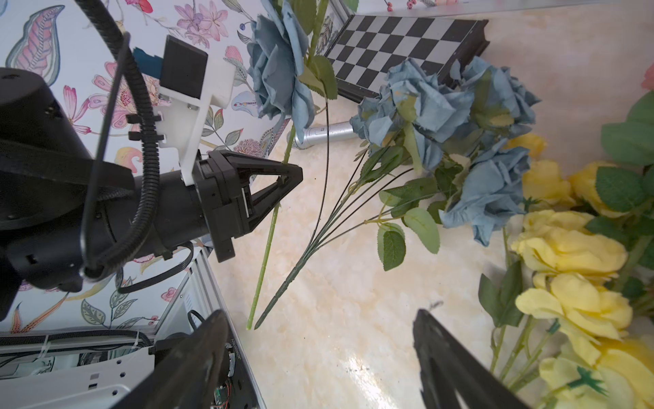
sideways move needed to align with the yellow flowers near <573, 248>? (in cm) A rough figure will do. 19cm to the right
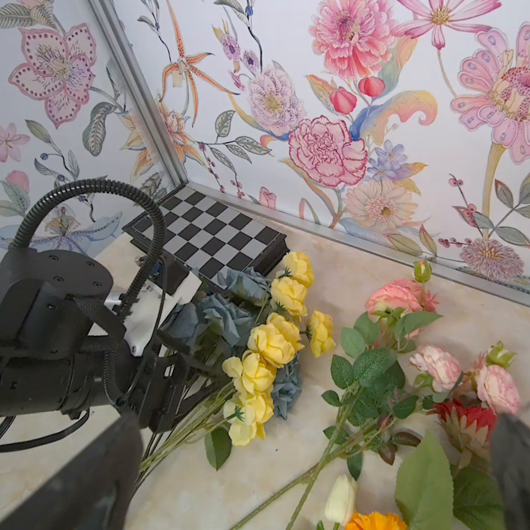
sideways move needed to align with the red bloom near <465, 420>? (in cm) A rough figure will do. 16cm to the right
